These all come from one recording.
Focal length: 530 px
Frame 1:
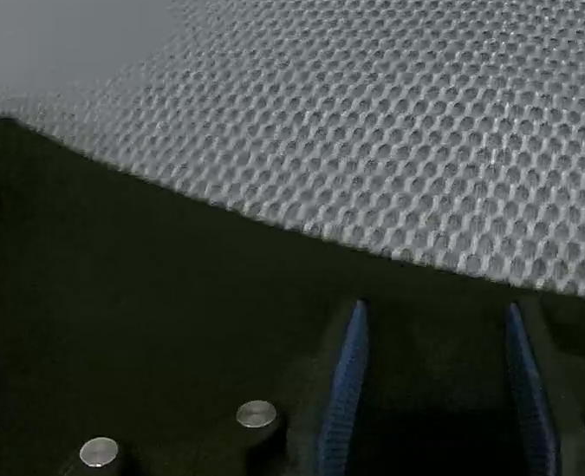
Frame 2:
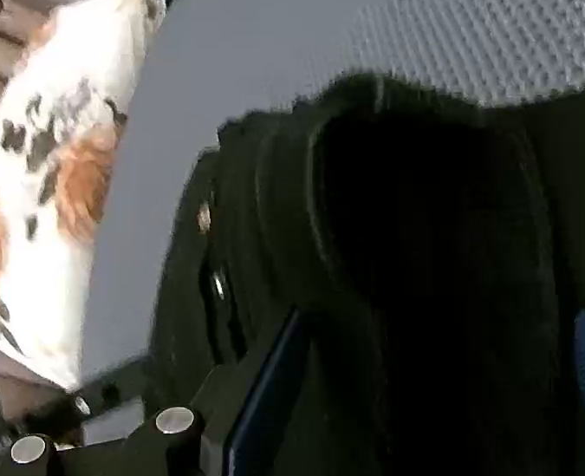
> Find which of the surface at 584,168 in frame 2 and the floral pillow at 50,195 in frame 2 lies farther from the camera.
The floral pillow at 50,195 in frame 2.
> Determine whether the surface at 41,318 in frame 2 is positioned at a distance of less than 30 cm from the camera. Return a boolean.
False
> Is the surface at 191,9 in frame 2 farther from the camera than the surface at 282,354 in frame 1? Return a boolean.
True
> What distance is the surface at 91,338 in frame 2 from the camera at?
Approx. 61 cm.
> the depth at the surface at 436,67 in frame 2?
Approx. 18 cm.
